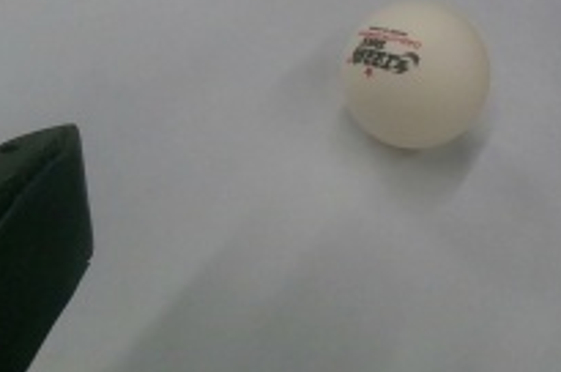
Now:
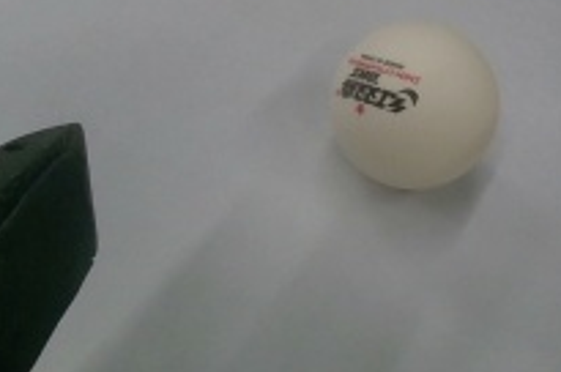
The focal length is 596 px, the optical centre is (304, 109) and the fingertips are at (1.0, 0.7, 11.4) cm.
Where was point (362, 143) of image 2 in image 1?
[370, 104]
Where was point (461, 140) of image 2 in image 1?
[457, 101]
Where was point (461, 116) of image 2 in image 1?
[457, 78]
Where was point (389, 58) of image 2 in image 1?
[394, 28]
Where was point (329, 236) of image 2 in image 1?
[342, 203]
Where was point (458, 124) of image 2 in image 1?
[454, 85]
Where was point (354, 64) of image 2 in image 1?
[363, 35]
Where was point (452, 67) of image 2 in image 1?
[449, 36]
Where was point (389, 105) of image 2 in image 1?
[394, 67]
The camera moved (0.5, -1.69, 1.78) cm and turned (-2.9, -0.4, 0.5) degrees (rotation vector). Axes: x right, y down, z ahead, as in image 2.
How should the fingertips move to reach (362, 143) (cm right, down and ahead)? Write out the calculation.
Same point in image 1: (370, 104)
Lens distortion: small
With the camera's turn undone = (370, 104) rotated by (2.9, 0.4, -0.5) degrees = (374, 73)
Parallax in y = 73 - 143 = -70 px
Pixels from centre = 73 - 109 = -36 px
Depth = (focal length * move down - pixels from centre * move ahead) / parallax = (596 * (-1.69) - (-36) * 1.78) / (-70) = (-1007.24 - (-64.08)) / (-70) = -943.16 / (-70) = 13.5 cm
Right of the camera = (x - centre x) * depth / focal length = (362 - 304) * 13.5 / 596 = 1.3 cm
Down from the camera = (y - centre y) * depth / focal length = (143 - 109) * 13.5 / 596 = 0.8 cm
From the fingertips = (right, down, depth) - fingertips = (1.3, 0.8, 13.5) - (1.0, 0.7, 11.4) = (0.3, 0.1, 2.1) cm
Is that point where the fingertips would close? no
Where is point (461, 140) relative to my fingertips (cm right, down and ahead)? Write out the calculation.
Same point in image 1: (457, 101)
Lens distortion: small
With the camera's turn undone = (457, 101) rotated by (2.9, 0.4, -0.5) degrees = (462, 69)
Parallax in y = 69 - 140 = -71 px
Pixels from centre = 69 - 109 = -40 px
Depth = (focal length * move down - pixels from centre * move ahead) / parallax = (596 * (-1.69) - (-40) * 1.78) / (-71) = (-1007.24 - (-71.2)) / (-71) = -936.04 / (-71) = 13.2 cm
Right of the camera = (x - centre x) * depth / focal length = (461 - 304) * 13.2 / 596 = 3.5 cm
Down from the camera = (y - centre y) * depth / focal length = (140 - 109) * 13.2 / 596 = 0.7 cm
From the fingertips = (right, down, depth) - fingertips = (3.5, 0.7, 13.2) - (1.0, 0.7, 11.4) = (2.5, 0.0, 1.8) cm
Is that point where the fingertips would close? no
